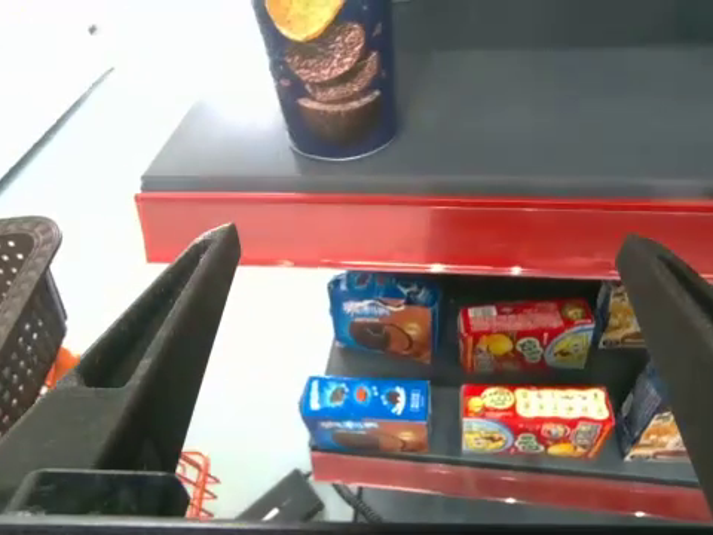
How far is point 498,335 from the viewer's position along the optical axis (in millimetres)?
507

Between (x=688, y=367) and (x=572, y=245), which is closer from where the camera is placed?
(x=688, y=367)

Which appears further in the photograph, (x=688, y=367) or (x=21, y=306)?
(x=21, y=306)

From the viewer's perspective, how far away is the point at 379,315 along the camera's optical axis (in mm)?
554

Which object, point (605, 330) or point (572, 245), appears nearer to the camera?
point (572, 245)

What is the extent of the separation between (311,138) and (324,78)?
35 mm

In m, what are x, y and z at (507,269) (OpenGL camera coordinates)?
(0.079, -0.001, -0.248)

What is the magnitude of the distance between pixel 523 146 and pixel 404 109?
0.239 ft

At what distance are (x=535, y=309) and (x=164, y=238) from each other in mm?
382

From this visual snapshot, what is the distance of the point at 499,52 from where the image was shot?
310 mm

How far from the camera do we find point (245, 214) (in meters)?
0.260

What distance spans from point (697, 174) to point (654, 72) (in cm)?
9.5

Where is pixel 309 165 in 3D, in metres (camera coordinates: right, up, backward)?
(-0.024, 0.053, -0.256)

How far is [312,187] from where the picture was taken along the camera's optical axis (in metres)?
0.251

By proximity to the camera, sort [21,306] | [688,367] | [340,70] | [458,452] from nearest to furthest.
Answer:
1. [688,367]
2. [340,70]
3. [21,306]
4. [458,452]

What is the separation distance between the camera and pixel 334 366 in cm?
59.4

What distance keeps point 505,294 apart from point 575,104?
0.298 m

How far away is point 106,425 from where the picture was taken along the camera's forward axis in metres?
0.073

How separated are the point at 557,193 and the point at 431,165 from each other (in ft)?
0.208

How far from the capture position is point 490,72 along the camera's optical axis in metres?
0.297

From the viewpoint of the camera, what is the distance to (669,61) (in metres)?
0.284

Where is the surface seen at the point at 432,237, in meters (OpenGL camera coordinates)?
(0.040, 0.016, -0.247)

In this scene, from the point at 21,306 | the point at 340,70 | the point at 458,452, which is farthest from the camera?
the point at 458,452
